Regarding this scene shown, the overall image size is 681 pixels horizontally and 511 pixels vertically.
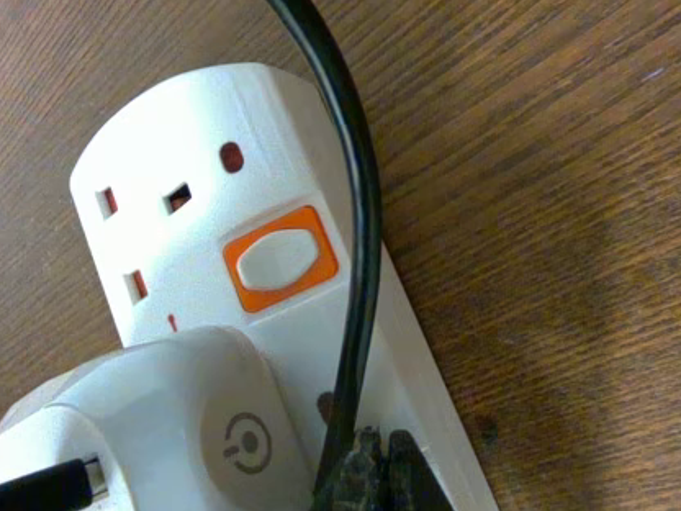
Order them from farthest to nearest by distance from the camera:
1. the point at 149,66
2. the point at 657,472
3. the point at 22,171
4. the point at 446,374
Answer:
the point at 22,171 > the point at 149,66 > the point at 446,374 > the point at 657,472

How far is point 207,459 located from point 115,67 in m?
0.14

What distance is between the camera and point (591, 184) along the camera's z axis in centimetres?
10.2

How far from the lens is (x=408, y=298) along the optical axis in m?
0.12

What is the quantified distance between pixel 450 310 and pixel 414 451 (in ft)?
0.15

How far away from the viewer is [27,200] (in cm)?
21.3

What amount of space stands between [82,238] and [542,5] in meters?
0.17

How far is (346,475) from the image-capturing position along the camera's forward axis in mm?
73

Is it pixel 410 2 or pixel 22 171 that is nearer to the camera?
pixel 410 2

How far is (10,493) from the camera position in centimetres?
8.0

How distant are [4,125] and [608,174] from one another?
222 millimetres

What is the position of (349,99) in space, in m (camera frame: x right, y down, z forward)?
(0.002, -0.027, 0.094)

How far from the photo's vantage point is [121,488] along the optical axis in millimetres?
88

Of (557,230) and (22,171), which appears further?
(22,171)

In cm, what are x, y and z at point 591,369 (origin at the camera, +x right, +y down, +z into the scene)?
(5.1, 2.3, 10.3)

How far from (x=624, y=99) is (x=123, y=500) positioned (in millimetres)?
114

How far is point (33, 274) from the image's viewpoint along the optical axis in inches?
8.38

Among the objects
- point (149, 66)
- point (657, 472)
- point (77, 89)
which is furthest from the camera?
point (77, 89)

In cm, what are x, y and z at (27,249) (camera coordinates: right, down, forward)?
(-11.9, -0.2, 21.4)

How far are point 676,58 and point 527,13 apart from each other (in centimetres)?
3.1

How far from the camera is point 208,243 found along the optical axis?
0.400 ft

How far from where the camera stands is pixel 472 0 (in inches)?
4.48

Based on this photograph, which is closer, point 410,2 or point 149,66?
point 410,2
